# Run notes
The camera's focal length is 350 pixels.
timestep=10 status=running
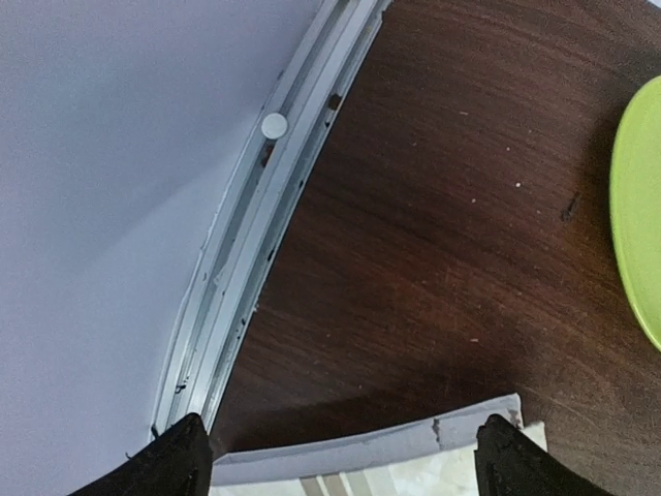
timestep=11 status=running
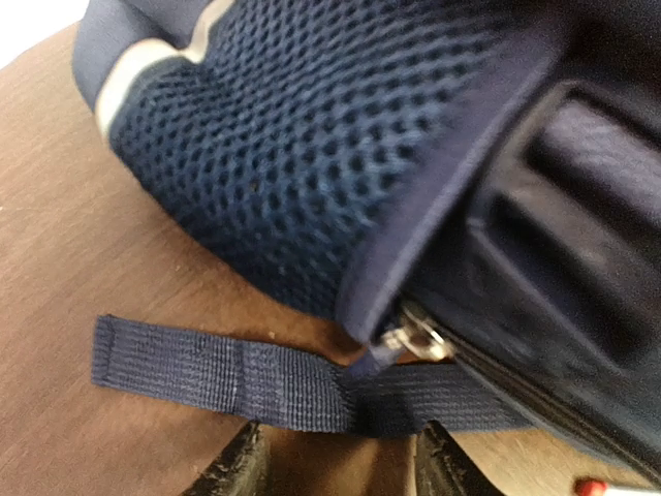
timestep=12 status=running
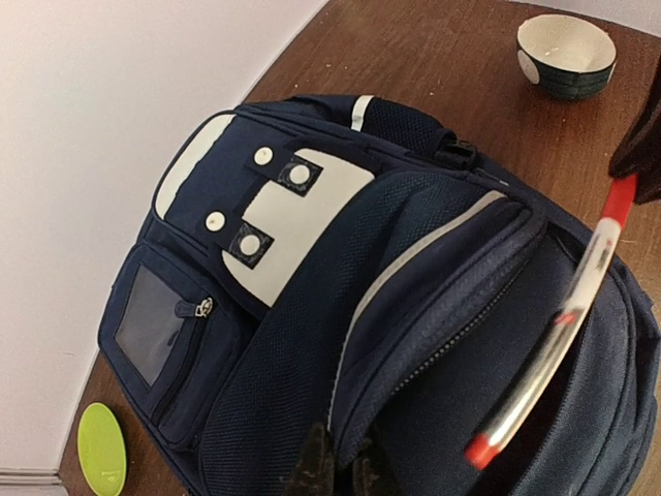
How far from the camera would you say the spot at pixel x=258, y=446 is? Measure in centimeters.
That's 16.7 cm.

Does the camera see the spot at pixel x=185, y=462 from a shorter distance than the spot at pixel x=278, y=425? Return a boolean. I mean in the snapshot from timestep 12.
false

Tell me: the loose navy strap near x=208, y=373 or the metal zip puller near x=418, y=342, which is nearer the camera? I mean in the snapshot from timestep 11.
Going with the metal zip puller.

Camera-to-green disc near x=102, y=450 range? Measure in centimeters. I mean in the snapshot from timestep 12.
Somewhere near 39.1 cm.

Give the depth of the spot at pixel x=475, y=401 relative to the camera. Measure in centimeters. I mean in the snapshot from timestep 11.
The depth is 10.3 cm.

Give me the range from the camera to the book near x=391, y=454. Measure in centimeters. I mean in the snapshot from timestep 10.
12.3 cm.

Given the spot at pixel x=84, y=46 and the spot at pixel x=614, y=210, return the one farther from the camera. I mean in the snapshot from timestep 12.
That would be the spot at pixel x=84, y=46.

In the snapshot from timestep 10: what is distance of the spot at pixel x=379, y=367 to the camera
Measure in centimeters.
Close to 15.2 cm.

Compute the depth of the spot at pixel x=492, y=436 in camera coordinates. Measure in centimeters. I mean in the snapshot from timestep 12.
It's 8.3 cm away.

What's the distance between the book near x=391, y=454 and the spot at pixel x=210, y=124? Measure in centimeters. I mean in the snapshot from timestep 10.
approx 17.5 cm

